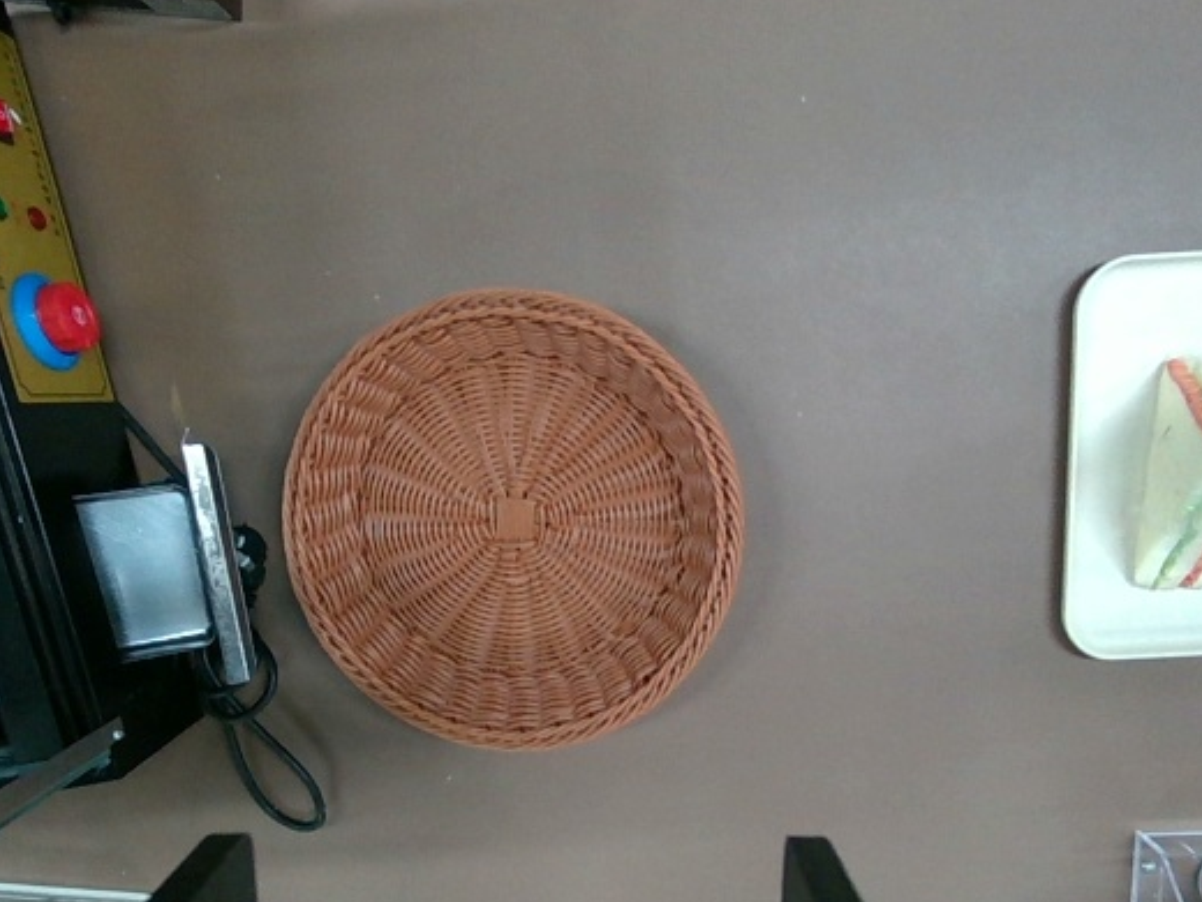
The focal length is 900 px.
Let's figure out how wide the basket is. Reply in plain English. In reality, the basket is 28.9 centimeters wide.
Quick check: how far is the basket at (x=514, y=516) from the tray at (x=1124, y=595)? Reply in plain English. The distance from the basket to the tray is 41.8 centimeters.
